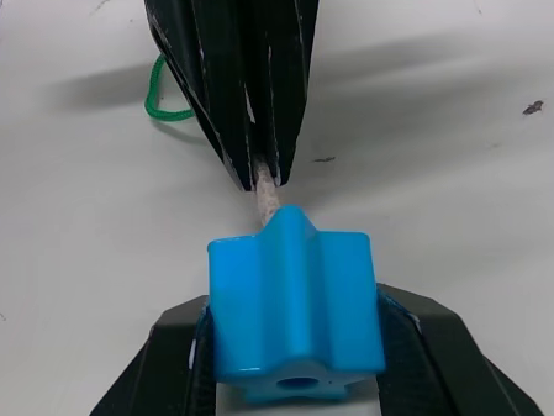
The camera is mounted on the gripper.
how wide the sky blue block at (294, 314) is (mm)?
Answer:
30 millimetres
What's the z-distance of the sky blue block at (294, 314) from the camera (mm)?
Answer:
76 millimetres
